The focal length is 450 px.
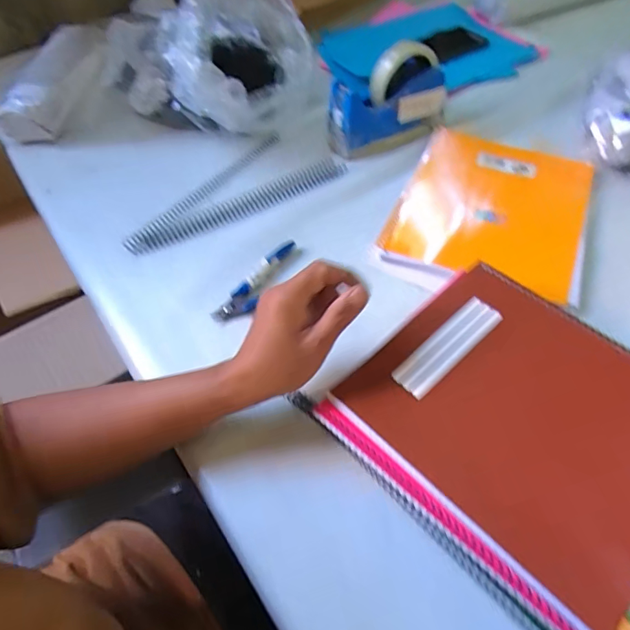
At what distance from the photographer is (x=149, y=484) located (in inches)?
19.43

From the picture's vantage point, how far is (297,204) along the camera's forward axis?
1.823 feet

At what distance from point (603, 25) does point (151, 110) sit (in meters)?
0.857

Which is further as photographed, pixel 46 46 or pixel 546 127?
pixel 46 46

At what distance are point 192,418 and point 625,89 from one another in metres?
0.625

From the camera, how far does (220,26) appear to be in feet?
2.014

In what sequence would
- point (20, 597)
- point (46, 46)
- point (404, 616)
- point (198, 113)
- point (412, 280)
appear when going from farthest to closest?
point (46, 46) → point (198, 113) → point (412, 280) → point (404, 616) → point (20, 597)

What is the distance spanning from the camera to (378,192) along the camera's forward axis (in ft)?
1.801

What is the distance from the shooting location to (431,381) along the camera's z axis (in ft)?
1.149

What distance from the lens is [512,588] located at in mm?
269

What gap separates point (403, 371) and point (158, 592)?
0.288m

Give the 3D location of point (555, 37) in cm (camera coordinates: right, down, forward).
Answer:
(46.8, -54.0, 87.8)

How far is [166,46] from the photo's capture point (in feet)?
1.950

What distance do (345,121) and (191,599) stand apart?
0.560 metres

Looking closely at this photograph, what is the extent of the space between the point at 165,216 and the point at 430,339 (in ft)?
1.142

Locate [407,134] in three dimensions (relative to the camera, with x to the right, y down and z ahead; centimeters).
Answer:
(12.8, -24.9, 62.4)

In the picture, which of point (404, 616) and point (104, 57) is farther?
point (104, 57)

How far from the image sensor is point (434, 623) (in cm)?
30.1

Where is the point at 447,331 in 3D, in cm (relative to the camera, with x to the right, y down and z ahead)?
(11.1, 1.4, 37.5)

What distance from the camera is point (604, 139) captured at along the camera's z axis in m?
0.538

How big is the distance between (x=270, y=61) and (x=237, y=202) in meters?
0.263

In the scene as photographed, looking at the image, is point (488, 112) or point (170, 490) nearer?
point (170, 490)

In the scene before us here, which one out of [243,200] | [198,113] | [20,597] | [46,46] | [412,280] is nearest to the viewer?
[20,597]
